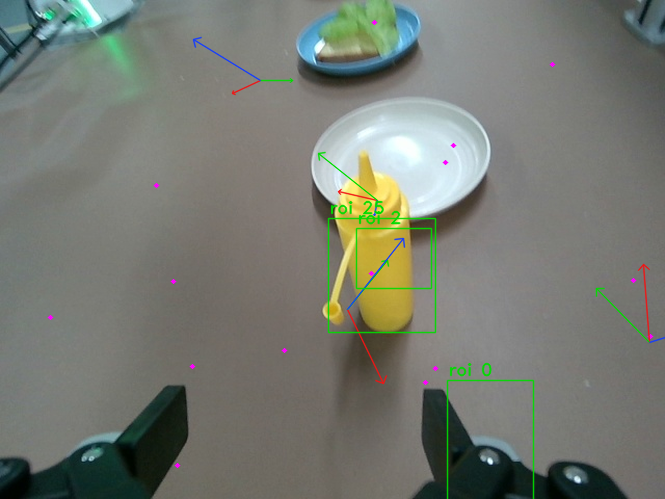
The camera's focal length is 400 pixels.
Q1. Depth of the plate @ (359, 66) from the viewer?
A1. 592 millimetres.

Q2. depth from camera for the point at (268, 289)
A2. 404 millimetres.

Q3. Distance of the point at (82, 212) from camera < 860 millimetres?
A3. Yes.

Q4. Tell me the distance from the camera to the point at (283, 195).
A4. 483 millimetres.

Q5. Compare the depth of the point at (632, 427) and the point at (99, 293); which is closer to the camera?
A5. The point at (632, 427).

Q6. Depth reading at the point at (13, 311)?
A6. 451 millimetres.

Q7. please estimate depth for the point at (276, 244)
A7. 439 millimetres.

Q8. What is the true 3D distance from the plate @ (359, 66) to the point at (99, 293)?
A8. 462 millimetres.

